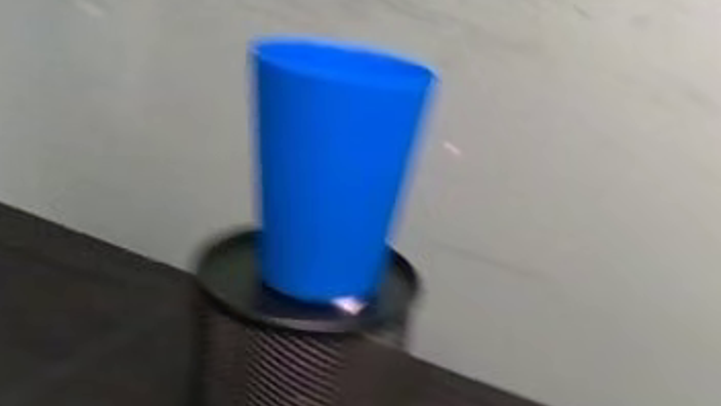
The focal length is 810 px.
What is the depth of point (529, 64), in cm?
65.2
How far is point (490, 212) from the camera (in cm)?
70.6
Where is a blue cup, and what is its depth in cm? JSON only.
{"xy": [341, 109], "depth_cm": 25.2}
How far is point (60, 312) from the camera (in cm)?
42.5
